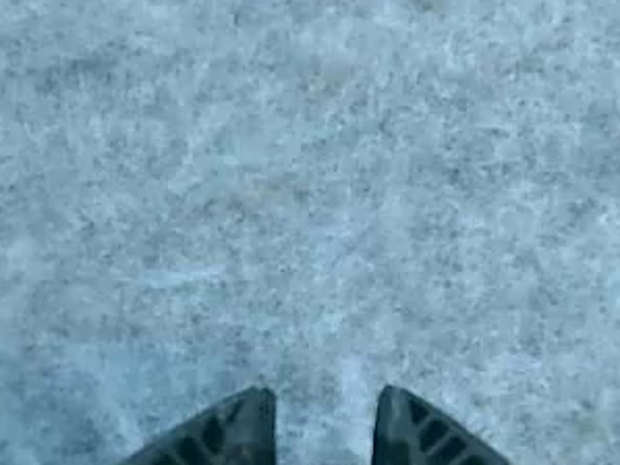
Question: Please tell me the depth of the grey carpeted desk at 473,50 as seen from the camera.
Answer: 17.8 centimeters

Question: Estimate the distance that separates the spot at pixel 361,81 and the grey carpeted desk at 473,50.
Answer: 2.3 centimeters

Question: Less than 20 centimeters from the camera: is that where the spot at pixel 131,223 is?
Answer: Yes

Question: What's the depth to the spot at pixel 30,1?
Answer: 17.9 centimeters

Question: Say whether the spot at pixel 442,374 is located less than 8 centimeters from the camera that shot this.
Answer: No

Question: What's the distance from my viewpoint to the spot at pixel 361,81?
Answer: 17.5 centimeters

